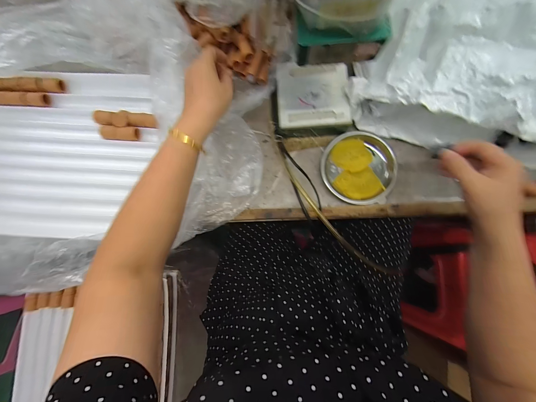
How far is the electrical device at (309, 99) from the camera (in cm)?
41.7
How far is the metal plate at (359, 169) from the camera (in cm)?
41.6
